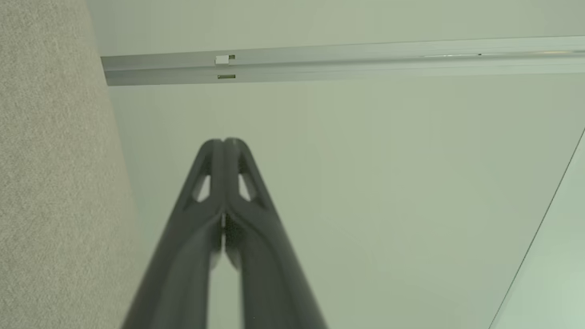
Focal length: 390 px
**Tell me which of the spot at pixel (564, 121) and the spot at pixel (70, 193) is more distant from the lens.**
the spot at pixel (564, 121)

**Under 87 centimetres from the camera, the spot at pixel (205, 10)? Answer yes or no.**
yes

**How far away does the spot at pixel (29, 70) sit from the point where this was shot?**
22.5 centimetres

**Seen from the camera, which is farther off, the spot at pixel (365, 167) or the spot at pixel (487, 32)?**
the spot at pixel (365, 167)

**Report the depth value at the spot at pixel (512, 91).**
75.2 centimetres

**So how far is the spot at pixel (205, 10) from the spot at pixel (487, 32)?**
45.3 centimetres

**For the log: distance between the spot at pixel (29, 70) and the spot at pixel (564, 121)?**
88.0 centimetres

